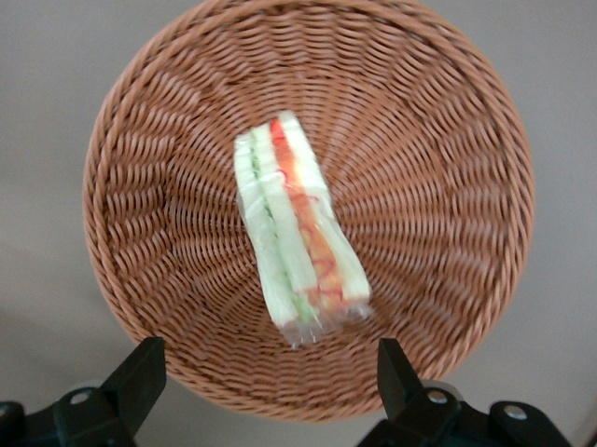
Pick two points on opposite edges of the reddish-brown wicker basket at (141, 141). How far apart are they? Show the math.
Real span ~ 29.3 cm
Edge pixels: (83, 210), (534, 210)
Apparent span = 534 - 83 = 451 px
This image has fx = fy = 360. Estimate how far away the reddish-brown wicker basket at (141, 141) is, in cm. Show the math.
Depth = focal length * real span / apparent span = 360 * 29.3 / 451 = 23.4 cm
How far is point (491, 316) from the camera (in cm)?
24.5
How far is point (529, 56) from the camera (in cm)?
26.1
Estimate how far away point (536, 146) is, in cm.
27.4
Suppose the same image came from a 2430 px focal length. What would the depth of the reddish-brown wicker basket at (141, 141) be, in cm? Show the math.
Depth = focal length * real span / apparent span = 2430 * 29.3 / 451 = 157.9 cm
